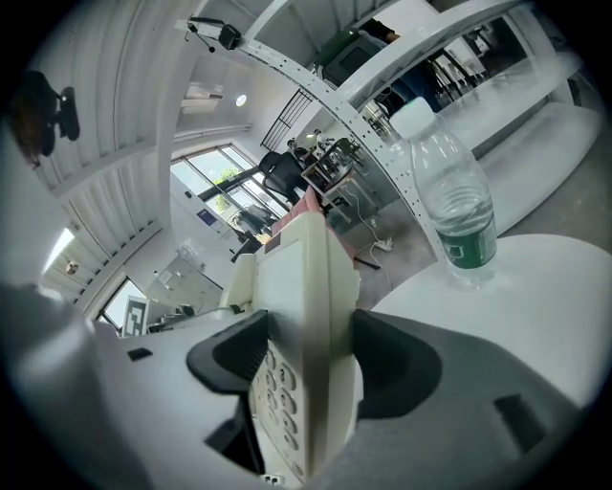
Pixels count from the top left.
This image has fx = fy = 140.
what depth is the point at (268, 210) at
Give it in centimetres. Its depth is about 499.1 centimetres.
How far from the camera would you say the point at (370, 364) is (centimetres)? That's 6.3 centimetres.
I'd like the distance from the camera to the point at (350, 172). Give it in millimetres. Maybe 1092 millimetres.
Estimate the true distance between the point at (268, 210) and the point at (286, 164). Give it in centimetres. Roughly 370.3 centimetres.
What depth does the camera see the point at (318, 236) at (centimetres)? 8.1 centimetres from the camera.
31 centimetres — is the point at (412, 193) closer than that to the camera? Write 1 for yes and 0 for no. 0
